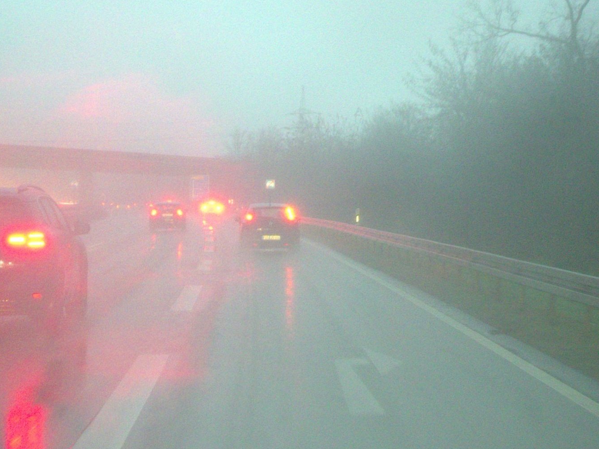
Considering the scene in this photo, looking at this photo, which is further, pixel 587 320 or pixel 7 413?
pixel 587 320

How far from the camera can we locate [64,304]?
1546 centimetres

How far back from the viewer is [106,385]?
50.3 ft

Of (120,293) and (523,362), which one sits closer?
(523,362)

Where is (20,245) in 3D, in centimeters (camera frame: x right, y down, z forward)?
(-279, 21, 1537)

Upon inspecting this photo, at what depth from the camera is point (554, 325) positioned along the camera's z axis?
18798 mm

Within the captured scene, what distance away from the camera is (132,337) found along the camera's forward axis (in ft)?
50.7

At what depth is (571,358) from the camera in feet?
49.9

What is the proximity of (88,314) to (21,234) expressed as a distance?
3.42 feet

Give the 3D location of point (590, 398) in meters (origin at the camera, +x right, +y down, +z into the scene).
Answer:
(2.27, 1.35, 11.92)

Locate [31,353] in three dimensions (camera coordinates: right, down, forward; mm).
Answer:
(-2677, 1282, 15331)

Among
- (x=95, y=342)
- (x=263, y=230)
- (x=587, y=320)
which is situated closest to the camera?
(x=95, y=342)

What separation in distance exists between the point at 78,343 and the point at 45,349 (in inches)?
12.9

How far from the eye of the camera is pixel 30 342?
605 inches

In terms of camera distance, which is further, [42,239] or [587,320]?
[587,320]

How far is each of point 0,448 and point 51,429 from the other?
530mm

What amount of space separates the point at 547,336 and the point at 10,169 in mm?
6171

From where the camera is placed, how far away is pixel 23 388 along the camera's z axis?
15.2m

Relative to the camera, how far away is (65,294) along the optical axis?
15.6 meters

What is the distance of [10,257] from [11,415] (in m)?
1.55

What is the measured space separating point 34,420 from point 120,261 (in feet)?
5.87

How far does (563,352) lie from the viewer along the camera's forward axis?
51.7 ft

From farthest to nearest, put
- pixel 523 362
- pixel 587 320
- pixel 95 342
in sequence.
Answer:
pixel 587 320 → pixel 95 342 → pixel 523 362
